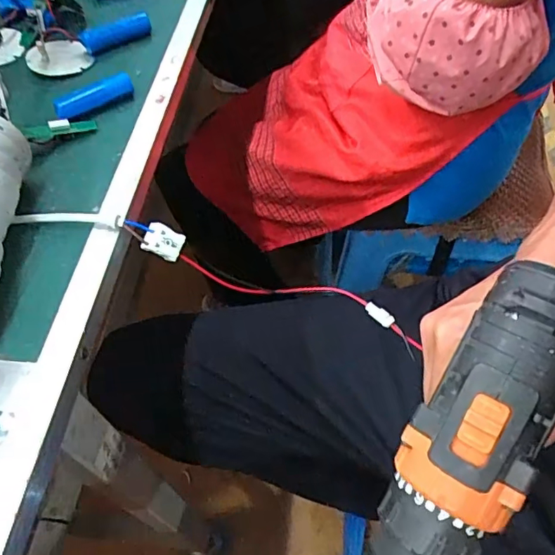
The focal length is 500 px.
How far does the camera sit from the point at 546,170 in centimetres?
65.2

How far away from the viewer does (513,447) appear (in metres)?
0.208

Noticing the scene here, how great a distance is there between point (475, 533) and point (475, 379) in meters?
0.065

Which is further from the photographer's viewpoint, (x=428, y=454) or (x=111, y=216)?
(x=111, y=216)

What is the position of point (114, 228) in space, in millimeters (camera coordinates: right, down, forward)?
(-115, -35, 357)

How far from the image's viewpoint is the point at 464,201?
0.633 m

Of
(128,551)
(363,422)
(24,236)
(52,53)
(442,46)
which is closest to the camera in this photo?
(24,236)

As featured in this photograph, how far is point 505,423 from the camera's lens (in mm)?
207

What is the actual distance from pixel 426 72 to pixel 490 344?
288 millimetres

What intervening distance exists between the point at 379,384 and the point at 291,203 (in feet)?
1.021

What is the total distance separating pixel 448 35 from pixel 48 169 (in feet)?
1.089

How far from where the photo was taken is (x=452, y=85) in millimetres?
422

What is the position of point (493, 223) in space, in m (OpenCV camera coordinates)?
(0.292, -0.074, 0.680)

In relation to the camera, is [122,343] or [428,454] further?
[122,343]

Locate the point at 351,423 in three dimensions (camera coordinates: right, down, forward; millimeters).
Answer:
(65, 129, 445)

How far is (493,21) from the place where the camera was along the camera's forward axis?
0.387 metres

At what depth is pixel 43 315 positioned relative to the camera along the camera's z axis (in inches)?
12.76

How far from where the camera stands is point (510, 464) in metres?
0.209

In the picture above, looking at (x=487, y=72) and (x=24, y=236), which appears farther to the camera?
(x=487, y=72)

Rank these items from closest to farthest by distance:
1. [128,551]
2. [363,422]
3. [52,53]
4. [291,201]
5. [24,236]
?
[24,236] < [363,422] < [52,53] < [291,201] < [128,551]

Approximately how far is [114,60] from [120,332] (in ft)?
0.867

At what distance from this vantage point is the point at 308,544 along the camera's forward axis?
35.33 inches

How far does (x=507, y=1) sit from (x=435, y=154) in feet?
0.629
